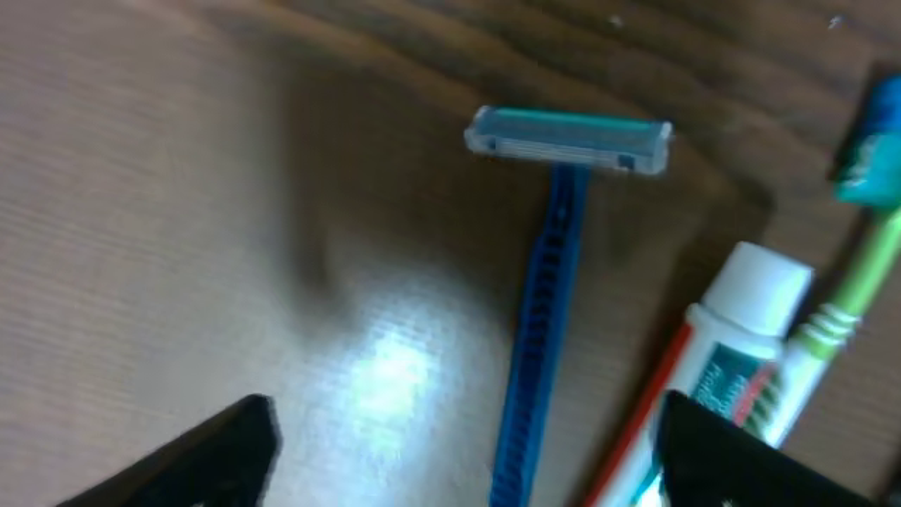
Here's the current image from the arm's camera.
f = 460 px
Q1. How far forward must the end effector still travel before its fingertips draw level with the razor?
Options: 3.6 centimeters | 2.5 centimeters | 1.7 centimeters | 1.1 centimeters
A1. 3.6 centimeters

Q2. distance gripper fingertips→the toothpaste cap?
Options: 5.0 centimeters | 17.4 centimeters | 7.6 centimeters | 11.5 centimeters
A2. 7.6 centimeters

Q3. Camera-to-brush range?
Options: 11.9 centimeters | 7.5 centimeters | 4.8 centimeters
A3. 11.9 centimeters

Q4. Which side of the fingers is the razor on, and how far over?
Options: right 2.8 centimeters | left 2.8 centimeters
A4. right 2.8 centimeters

